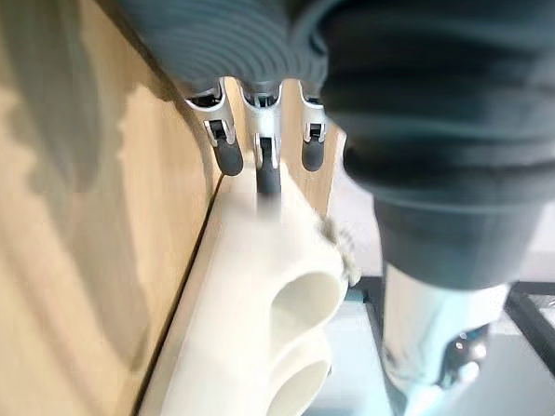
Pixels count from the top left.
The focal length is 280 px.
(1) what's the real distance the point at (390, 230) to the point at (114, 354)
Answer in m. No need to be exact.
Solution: ~0.07 m.
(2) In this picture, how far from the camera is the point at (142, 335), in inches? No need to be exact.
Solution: ~3 in.
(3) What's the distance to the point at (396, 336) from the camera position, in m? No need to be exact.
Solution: ~0.07 m.
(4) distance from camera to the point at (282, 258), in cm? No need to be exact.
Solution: ~13 cm.
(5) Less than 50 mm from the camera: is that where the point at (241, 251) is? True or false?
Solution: False.
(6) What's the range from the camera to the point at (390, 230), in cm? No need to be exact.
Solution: ~6 cm.
